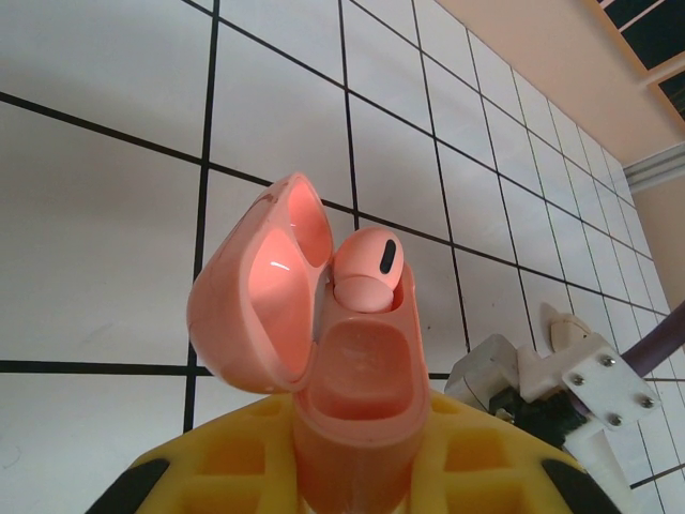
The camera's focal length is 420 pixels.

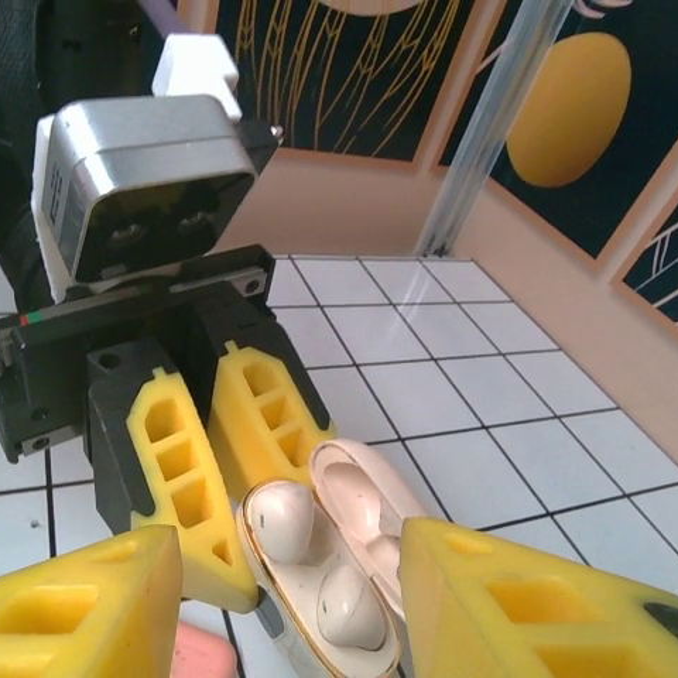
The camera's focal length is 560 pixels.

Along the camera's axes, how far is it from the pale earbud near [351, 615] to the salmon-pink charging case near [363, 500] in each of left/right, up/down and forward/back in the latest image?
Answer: right: 0.7 centimetres, up: 1.8 centimetres and forward: 2.6 centimetres
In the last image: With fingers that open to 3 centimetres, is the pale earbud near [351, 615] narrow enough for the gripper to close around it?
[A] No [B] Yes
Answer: B
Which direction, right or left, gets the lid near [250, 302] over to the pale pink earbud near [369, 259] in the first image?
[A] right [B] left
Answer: A
